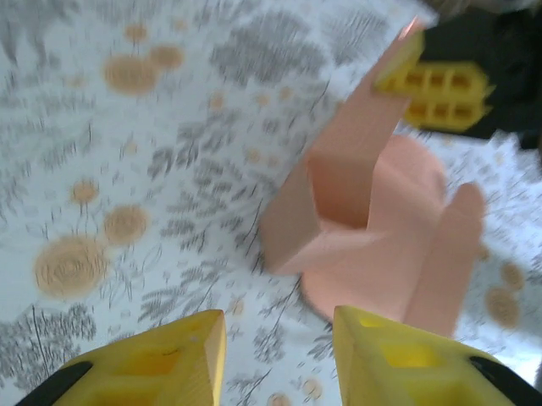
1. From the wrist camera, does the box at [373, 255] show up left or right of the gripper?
Easy: right.
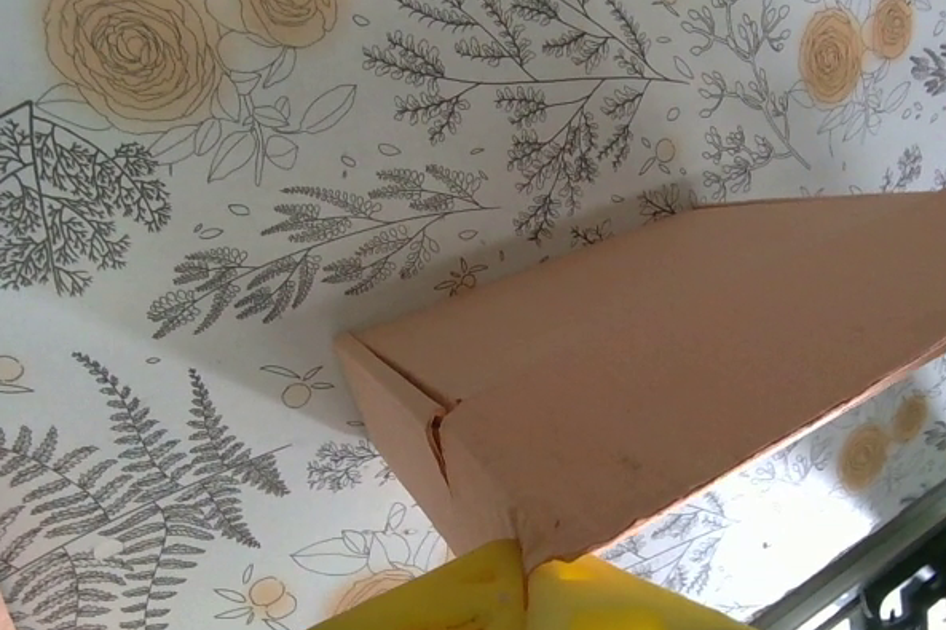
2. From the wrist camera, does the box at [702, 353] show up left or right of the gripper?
Easy: right.
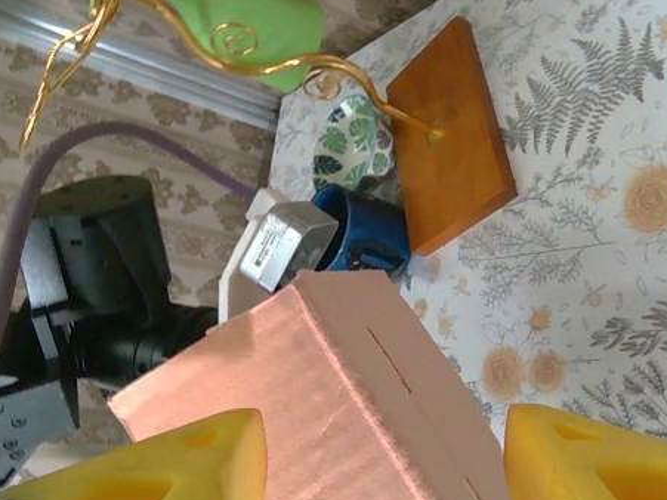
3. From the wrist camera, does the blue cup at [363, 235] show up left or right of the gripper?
Easy: left.
